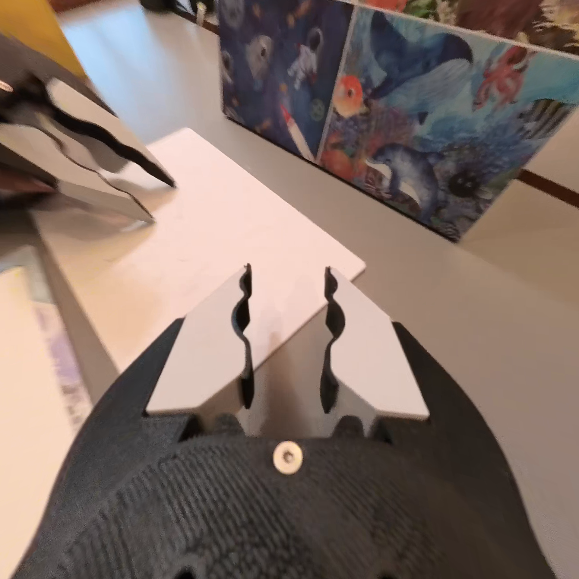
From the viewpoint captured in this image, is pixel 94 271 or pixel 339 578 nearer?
pixel 339 578

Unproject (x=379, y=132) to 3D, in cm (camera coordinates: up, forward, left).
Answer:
(12.9, 20.0, -7.4)

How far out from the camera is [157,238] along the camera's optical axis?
218 mm

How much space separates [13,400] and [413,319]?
27.8 cm

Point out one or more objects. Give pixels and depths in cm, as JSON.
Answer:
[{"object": "slab", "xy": [407, 109], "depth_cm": 18.0}]

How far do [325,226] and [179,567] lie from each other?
21.1 centimetres

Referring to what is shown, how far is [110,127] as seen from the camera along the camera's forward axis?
0.205m

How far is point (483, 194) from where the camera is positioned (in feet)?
0.573

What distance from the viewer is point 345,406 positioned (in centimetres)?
7.1

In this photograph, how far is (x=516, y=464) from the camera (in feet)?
0.442

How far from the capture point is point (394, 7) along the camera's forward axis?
0.157 m

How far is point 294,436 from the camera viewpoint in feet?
0.477

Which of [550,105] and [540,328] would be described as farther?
[540,328]

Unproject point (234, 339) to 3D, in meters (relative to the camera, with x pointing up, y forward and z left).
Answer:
(-0.017, 0.083, 0.019)

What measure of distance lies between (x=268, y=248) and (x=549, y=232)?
23.8 centimetres

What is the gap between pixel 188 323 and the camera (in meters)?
0.090

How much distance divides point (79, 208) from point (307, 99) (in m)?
0.242

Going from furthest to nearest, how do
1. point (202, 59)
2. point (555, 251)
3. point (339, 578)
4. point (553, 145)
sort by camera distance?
1. point (202, 59)
2. point (553, 145)
3. point (555, 251)
4. point (339, 578)
